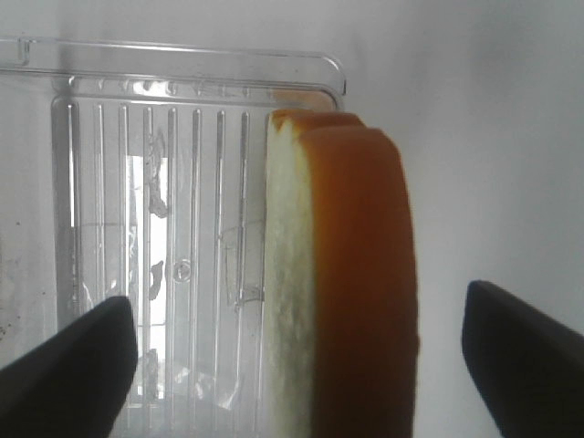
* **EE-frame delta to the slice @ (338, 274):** Right: 7 mm, up: 31 mm, back: 30 mm
